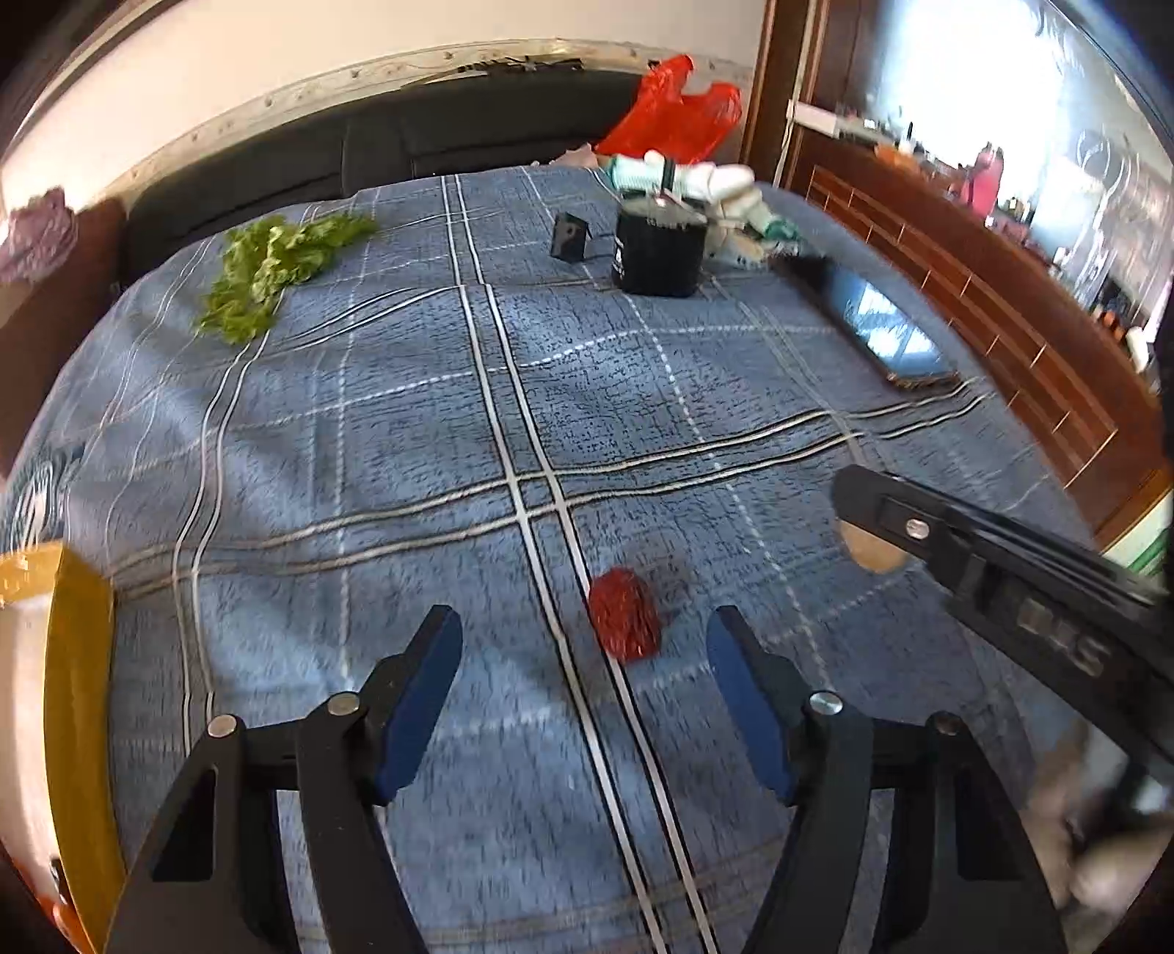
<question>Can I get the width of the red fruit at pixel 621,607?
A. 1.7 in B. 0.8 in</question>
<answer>B</answer>
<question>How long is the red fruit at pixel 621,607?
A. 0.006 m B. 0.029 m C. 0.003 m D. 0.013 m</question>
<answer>B</answer>
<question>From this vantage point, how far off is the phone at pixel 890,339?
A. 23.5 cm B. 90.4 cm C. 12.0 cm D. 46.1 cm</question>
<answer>A</answer>
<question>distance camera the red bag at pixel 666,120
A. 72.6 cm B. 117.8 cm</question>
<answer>A</answer>
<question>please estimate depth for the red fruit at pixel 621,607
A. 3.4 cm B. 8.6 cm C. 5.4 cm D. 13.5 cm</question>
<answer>D</answer>
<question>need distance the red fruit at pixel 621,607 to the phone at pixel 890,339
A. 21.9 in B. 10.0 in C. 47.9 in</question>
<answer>B</answer>
